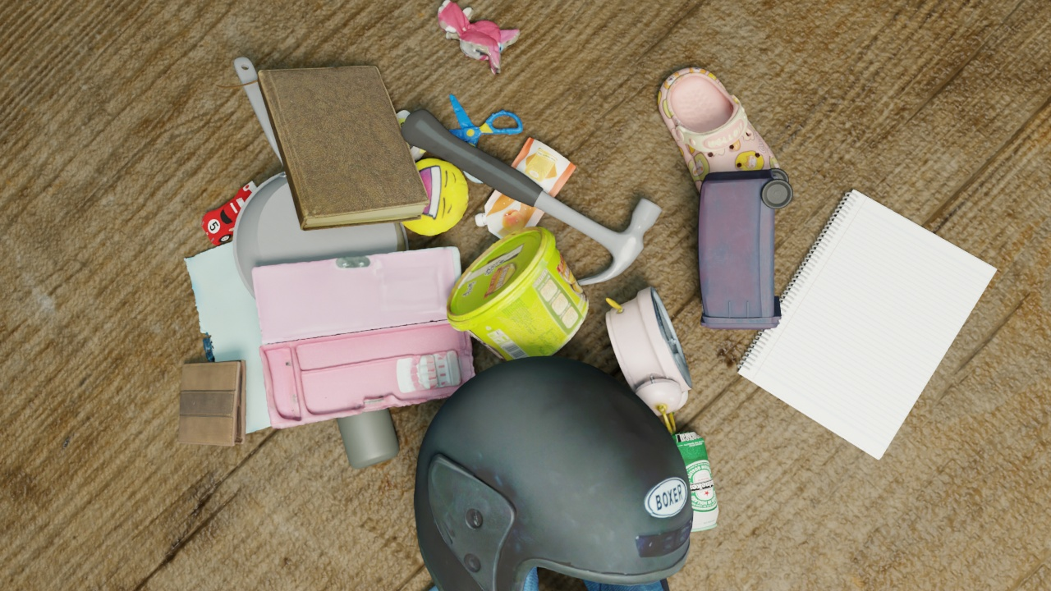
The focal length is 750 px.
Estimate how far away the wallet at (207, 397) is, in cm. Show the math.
Edge pixels: (211, 362), (211, 445)
True size parallel to the image plane ~ 9.8 cm
Size in pixels = 445 - 362 = 83 px
Depth = focal length * true size / size in pixels = 750 * 9.8 / 83 = 88.6 cm
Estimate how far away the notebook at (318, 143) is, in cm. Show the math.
Edge pixels: (235, 60), (421, 213)
True size parallel to the image plane ~ 27.5 cm
Size in pixels = sqrt((421 - 235)**2 + (213 - 60)**2) = 241 px
Depth = focal length * true size / size in pixels = 750 * 27.5 / 241 = 85.6 cm
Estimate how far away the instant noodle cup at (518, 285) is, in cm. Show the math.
Edge pixels: (457, 330), (553, 234)
True size parallel to the image plane ~ 14.7 cm
Size in pixels = sqrt((553 - 457)**2 + (330 - 234)**2) = 136 px
Depth = focal length * true size / size in pixels = 750 * 14.7 / 136 = 81.1 cm
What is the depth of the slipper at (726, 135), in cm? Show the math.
Edge pixels: (684, 68), (735, 171)
True size parallel to the image plane ~ 12.9 cm
Size in pixels = sqrt((735 - 684)**2 + (171 - 68)**2) = 115 px
Depth = focal length * true size / size in pixels = 750 * 12.9 / 115 = 84.1 cm
